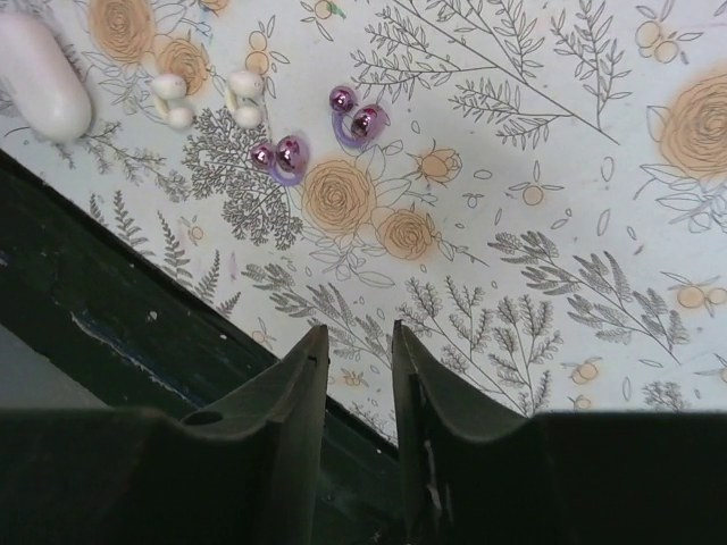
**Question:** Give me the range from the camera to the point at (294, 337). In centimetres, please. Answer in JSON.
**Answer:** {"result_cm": 27}

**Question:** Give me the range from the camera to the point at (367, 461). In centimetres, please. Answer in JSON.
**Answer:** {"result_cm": 29}

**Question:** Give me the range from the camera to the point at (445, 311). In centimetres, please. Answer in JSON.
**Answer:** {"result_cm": 24}

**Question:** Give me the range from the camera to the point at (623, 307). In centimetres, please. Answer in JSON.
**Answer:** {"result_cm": 22}

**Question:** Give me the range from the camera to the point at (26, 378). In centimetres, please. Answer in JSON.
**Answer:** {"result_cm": 35}

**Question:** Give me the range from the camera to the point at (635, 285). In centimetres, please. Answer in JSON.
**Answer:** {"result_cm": 22}

